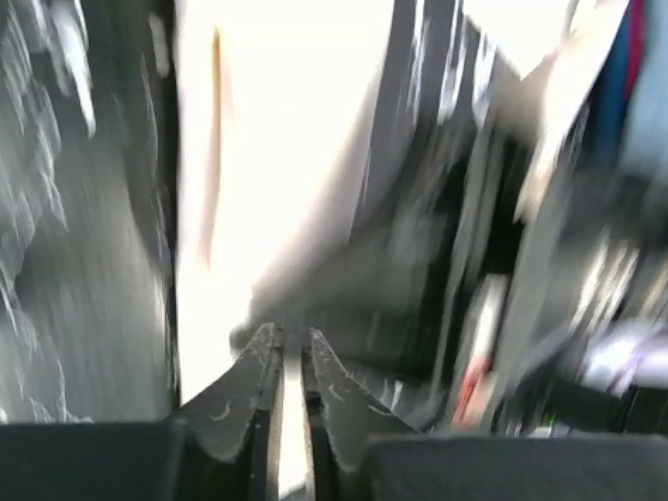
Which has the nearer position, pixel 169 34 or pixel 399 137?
pixel 169 34

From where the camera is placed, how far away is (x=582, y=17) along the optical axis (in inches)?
6.52

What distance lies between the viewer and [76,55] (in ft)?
0.53

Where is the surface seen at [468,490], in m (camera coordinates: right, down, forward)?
(0.008, 0.014, 0.032)

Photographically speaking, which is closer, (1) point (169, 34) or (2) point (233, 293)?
(1) point (169, 34)

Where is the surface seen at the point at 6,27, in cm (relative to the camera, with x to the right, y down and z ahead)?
(-9.0, -6.2, 14.7)

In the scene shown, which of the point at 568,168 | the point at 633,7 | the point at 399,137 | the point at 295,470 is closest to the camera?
the point at 568,168

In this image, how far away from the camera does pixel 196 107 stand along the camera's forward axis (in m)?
0.20

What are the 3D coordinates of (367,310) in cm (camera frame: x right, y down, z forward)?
(1.2, 2.2, 20.0)

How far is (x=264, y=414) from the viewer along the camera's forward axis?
0.09m

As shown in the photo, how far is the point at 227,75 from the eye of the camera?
7.93 inches

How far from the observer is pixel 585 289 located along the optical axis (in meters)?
0.18

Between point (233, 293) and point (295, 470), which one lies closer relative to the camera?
point (233, 293)

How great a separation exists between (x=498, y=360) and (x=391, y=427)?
0.363 feet

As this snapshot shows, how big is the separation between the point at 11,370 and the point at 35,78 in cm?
8.8

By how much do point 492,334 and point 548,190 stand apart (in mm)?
48

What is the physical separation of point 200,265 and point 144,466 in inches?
7.08

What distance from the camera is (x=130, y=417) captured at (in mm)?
197

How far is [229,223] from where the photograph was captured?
214mm

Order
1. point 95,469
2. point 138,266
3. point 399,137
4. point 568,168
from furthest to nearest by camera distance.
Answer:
1. point 399,137
2. point 138,266
3. point 568,168
4. point 95,469

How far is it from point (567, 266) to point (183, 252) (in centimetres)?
13.3

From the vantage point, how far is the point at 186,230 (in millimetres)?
202

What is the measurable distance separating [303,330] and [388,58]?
0.15 meters
